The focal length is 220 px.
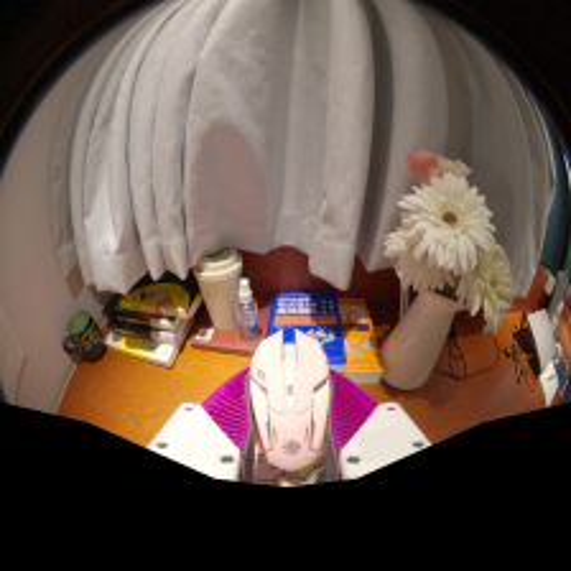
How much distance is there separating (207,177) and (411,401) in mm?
511

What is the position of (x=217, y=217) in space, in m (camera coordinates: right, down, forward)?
(-0.107, -0.105, 0.330)

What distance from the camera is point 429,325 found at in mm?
292

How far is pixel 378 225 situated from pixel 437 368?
343 mm

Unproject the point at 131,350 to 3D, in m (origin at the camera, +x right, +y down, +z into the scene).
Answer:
(-0.337, 0.143, 0.383)

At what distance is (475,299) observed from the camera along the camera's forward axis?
183 millimetres

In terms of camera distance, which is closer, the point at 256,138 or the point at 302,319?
the point at 256,138

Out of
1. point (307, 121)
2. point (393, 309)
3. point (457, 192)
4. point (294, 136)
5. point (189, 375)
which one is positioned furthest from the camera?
point (393, 309)

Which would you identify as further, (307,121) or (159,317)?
(159,317)

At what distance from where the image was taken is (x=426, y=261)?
21.6 centimetres

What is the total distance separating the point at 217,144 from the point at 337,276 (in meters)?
0.25

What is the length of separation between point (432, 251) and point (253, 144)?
0.26 m

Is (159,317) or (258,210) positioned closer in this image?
(258,210)

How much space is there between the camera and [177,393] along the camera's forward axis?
1.118ft

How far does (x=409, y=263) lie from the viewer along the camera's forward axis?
237mm

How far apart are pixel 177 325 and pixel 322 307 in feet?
1.00

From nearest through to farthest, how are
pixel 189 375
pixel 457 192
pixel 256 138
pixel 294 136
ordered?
pixel 457 192, pixel 256 138, pixel 294 136, pixel 189 375

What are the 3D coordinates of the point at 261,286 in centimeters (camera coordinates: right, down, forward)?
(-5.8, 0.5, 52.7)

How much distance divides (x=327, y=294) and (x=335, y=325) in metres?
0.10

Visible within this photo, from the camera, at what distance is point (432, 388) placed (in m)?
0.34

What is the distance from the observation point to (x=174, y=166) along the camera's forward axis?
0.23m

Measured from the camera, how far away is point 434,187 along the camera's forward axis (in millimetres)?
188

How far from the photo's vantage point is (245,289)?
0.37 metres
